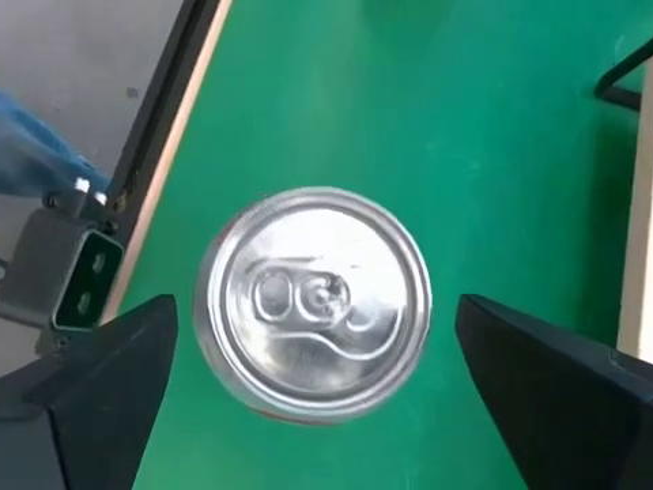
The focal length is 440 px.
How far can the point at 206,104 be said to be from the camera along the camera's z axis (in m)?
0.24

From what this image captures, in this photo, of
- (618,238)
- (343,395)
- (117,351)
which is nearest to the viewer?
(117,351)

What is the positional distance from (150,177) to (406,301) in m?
0.17

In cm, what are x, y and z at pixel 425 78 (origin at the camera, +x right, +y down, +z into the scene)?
(5.8, -9.9, 26.9)

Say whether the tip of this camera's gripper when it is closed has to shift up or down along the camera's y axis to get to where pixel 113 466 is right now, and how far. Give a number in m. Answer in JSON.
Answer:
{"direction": "down", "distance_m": 0.019}

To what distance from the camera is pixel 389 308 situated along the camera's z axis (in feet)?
0.37

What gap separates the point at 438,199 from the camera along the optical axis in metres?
0.25

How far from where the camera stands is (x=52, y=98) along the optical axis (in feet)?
3.40

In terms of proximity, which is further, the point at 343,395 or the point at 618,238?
the point at 618,238

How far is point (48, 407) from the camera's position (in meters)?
0.06

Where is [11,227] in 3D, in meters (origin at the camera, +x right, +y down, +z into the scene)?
(-0.736, -0.040, 0.965)

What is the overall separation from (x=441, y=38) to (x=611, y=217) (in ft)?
0.47

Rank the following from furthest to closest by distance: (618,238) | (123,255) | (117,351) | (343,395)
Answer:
(618,238) > (123,255) > (343,395) > (117,351)

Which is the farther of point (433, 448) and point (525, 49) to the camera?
point (525, 49)

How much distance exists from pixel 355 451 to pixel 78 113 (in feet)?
3.68

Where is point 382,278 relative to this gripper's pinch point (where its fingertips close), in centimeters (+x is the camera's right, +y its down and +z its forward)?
(1.3, -1.0, 0.4)

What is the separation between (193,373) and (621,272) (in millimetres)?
237

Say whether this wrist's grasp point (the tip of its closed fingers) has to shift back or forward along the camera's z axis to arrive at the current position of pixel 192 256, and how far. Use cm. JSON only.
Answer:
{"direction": "forward", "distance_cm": 11.3}

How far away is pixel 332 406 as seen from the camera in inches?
4.05

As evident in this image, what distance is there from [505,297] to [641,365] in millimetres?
178

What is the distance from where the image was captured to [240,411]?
0.692ft

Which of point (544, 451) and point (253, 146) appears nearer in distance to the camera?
point (544, 451)

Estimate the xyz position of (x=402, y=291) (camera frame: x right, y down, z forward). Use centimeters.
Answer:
(1.9, 1.2, 11.4)

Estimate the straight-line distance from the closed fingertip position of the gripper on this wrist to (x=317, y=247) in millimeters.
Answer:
19

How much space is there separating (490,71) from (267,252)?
0.752ft

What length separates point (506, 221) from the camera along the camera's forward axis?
0.26 metres

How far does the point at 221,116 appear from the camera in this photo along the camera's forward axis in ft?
0.80
